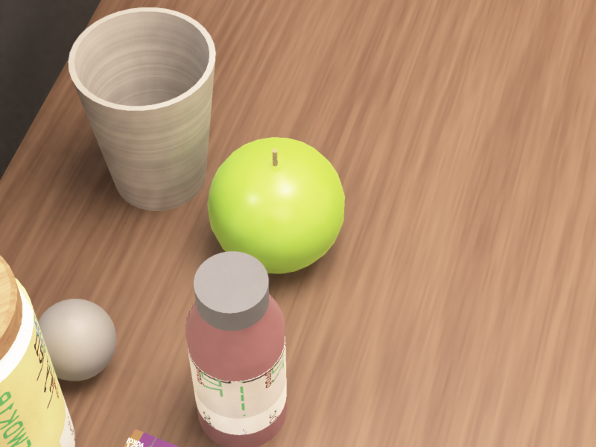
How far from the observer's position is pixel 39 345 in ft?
1.479

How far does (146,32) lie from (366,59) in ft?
0.501

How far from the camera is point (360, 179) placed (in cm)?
62.5

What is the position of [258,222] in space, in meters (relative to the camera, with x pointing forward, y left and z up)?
(0.541, 0.019, 0.001)

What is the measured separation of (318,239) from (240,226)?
0.039 meters

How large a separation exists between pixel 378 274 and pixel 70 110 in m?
0.208

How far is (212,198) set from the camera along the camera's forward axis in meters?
0.559

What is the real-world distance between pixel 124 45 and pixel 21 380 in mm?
214

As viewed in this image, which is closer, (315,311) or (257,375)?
(257,375)

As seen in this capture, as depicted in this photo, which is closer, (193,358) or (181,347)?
(193,358)

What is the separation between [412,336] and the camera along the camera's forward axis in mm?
564

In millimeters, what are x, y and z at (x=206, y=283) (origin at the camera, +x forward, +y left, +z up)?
(454, 36, -24)

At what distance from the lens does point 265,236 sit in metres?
0.543

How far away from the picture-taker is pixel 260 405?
0.498m

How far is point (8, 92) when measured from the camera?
1.915 ft

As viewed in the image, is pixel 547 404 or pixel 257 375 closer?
pixel 257 375

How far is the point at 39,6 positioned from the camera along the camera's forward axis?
1.926 ft
